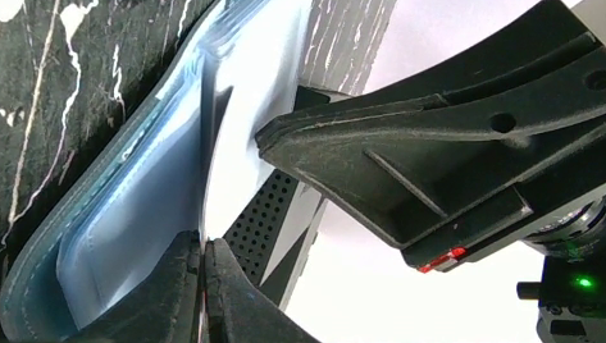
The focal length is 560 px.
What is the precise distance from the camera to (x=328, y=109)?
0.199 meters

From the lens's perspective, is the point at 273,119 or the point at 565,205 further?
the point at 565,205

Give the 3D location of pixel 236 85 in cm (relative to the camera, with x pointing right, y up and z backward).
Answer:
(-2.0, 2.5, -15.9)

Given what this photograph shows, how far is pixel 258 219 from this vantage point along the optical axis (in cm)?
27.1

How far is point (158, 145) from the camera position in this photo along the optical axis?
0.418 feet

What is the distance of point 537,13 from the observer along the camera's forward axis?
22.3cm

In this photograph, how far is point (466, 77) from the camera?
0.213 metres

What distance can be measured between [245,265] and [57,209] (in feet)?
0.589

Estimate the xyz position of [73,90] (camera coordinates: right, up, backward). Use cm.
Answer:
(-4.3, 1.5, -9.9)

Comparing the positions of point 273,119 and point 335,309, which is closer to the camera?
point 273,119

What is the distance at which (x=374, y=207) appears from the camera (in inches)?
9.15

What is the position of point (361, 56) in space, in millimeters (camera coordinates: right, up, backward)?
(55, 113, -565)

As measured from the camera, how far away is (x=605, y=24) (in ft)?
0.749

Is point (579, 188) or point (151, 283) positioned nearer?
point (151, 283)

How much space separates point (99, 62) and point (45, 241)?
1.43 inches

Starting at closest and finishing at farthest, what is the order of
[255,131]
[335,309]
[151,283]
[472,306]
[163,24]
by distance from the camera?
[151,283]
[163,24]
[255,131]
[472,306]
[335,309]

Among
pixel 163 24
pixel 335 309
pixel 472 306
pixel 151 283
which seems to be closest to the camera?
pixel 151 283

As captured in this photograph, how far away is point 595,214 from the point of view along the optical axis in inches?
10.41

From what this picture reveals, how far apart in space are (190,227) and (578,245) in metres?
0.204

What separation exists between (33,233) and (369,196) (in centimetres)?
14.8

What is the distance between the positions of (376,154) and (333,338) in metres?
0.807

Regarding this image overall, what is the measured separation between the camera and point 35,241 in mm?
97

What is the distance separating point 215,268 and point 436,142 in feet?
0.404
